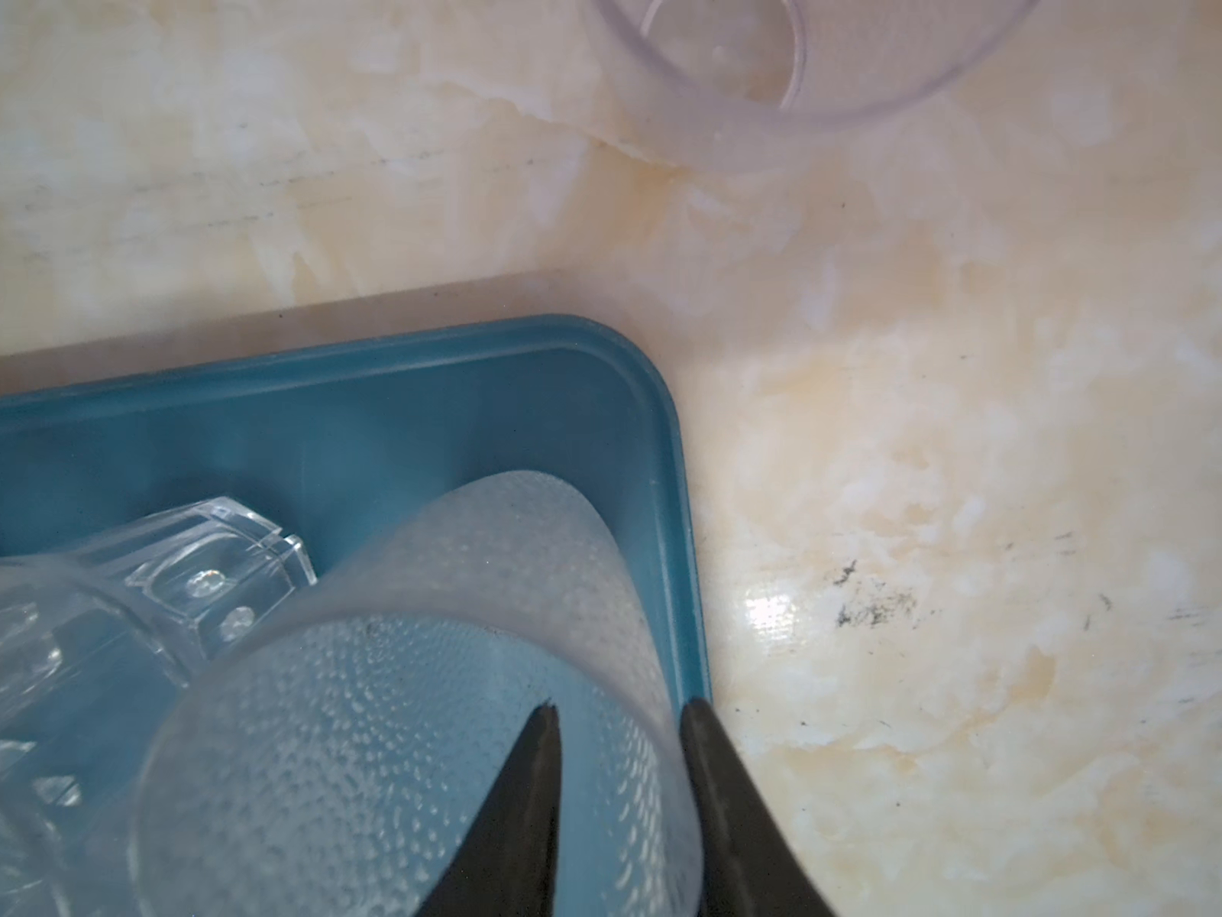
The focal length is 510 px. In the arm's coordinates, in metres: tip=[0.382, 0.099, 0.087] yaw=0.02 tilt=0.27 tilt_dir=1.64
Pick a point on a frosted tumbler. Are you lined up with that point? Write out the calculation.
Frosted tumbler: at (743, 81)
Spot straight below the gripper: (628, 562)
Error right in the picture: about 0.032 m
Error up in the picture: about 0.132 m
Picture right, in the arm's axes = (cos(yaw), sin(yaw)) = (cos(0.02), sin(0.02)) = (1.000, 0.020)
Picture up, in the arm's axes = (-sin(yaw), cos(yaw)) = (-0.020, 1.000)
Move = error right * picture right + error up * picture up = 0.032 * (1.000, 0.020) + 0.132 * (-0.020, 1.000) = (0.029, 0.133) m
New position = tip + move = (0.382, 0.099) + (0.029, 0.133) = (0.411, 0.232) m
Length of the move = sqrt(0.029^2 + 0.133^2) = 0.136 m
Lined up (within 0.02 m)? 0.136 >= 0.02, so no
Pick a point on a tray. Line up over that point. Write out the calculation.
Tray: at (336, 434)
Spot straight below the gripper: (628, 562)
Error right in the picture: about -0.090 m
Error up in the picture: about 0.041 m
Picture right, in the arm's axes = (cos(yaw), sin(yaw)) = (cos(0.02), sin(0.02)) = (1.000, 0.020)
Picture up, in the arm's axes = (-sin(yaw), cos(yaw)) = (-0.020, 1.000)
Move = error right * picture right + error up * picture up = -0.090 * (1.000, 0.020) + 0.041 * (-0.020, 1.000) = (-0.091, 0.039) m
New position = tip + move = (0.382, 0.099) + (-0.091, 0.039) = (0.291, 0.138) m
Length of the move = sqrt((-0.091)^2 + 0.039^2) = 0.099 m
Already lined up (within 0.02 m)? 0.099 >= 0.02, so no
